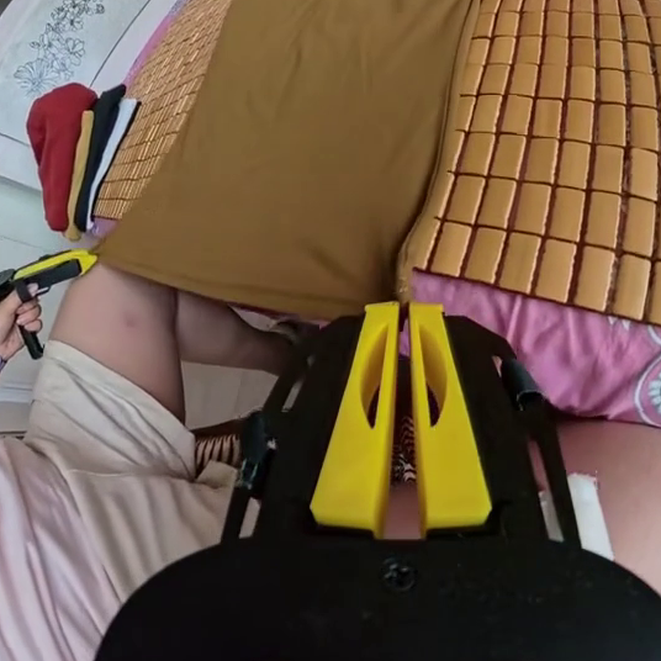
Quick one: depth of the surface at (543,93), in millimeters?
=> About 172 millimeters.
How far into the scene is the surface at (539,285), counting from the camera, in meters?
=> About 0.166 meters.
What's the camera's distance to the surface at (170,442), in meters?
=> About 0.322 meters.
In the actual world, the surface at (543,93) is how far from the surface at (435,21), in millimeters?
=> About 143 millimeters.
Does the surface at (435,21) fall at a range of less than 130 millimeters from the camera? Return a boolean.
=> False
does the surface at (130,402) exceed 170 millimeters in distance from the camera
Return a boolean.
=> True
